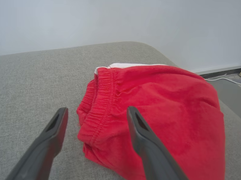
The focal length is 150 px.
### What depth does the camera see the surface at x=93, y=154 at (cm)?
14.2 centimetres

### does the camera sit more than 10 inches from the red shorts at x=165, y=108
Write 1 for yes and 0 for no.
0

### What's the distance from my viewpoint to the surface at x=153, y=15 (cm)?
57.9 centimetres

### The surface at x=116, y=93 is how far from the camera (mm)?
167 millimetres

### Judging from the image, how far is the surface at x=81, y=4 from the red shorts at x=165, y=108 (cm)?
45.2 centimetres

